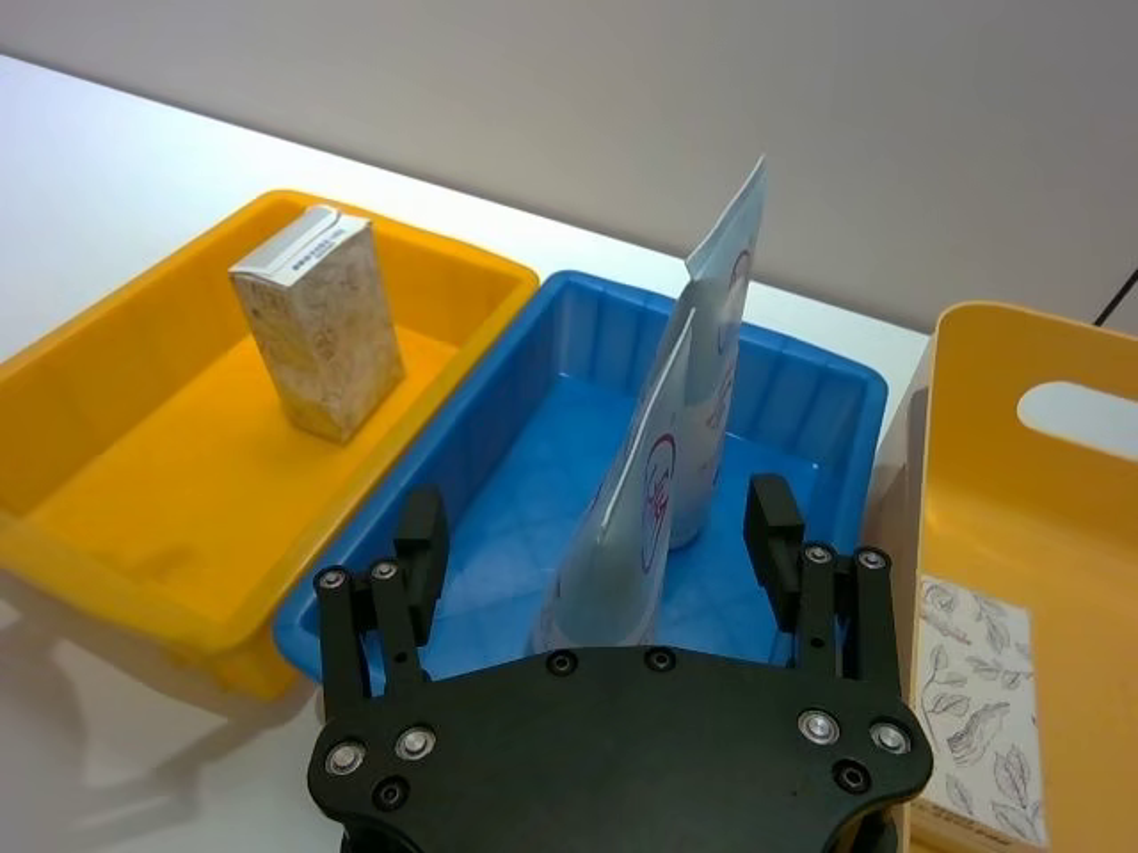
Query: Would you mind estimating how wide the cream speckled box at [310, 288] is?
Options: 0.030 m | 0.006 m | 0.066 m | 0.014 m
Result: 0.066 m
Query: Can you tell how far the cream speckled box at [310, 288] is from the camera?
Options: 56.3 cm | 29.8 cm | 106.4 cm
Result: 29.8 cm
